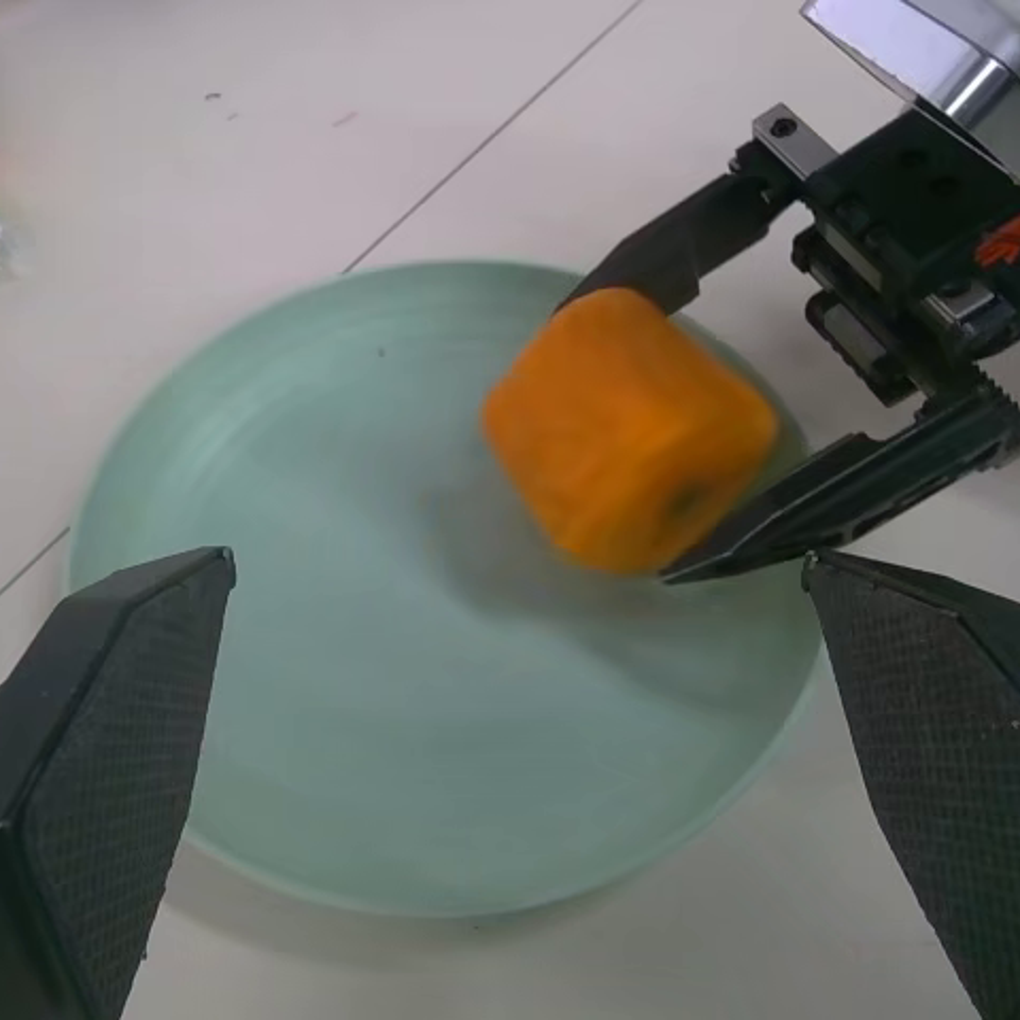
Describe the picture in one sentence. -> A black robotic gripper holds a blurry orange block-like object over a pale green round plate on a white surface, with two dark gripper fingers in the foreground.
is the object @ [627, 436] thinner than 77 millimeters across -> Yes.
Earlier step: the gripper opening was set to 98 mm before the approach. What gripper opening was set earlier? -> 98 mm
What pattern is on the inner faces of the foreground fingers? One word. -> Grid
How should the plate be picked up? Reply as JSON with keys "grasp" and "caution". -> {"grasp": "pinch the rim from the side", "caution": "keep it level and avoid hitting the other gripper"}
